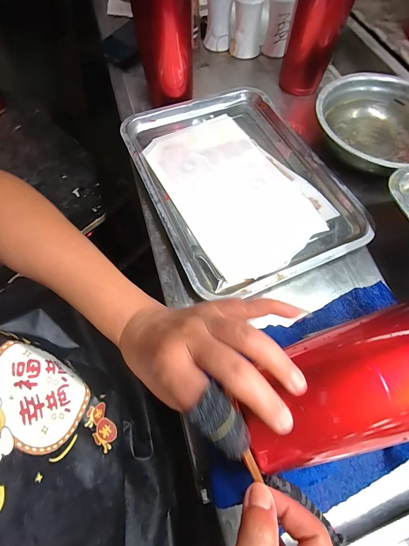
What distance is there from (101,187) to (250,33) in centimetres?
43.1

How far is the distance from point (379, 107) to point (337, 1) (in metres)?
0.16

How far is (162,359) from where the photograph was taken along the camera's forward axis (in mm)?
171

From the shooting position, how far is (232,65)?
1.823 feet

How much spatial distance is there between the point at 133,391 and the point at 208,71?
0.60m

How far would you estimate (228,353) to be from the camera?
0.17 meters

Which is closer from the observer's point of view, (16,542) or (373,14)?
(16,542)

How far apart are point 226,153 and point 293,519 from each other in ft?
1.39

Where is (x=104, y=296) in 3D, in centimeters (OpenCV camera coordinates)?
(-8.7, 2.0, 23.1)

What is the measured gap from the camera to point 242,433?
16.2cm

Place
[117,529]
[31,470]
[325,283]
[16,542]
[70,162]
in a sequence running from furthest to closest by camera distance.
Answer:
[70,162]
[325,283]
[117,529]
[31,470]
[16,542]

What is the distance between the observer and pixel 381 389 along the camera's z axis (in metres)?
0.18

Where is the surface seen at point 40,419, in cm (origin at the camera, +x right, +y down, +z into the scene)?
(-12.0, 10.7, 19.4)

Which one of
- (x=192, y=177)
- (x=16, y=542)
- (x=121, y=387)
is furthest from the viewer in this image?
(x=192, y=177)

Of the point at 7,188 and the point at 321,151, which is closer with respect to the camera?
the point at 7,188

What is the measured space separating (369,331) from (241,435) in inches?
4.72

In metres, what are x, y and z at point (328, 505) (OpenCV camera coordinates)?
(0.111, 0.208, 0.238)

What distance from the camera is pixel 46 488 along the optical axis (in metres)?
0.17

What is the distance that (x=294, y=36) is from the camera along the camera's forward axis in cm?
45.1

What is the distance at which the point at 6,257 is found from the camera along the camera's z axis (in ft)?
0.79

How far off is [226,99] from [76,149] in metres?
0.41

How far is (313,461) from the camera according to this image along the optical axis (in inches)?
7.24

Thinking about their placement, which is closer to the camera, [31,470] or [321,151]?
[31,470]
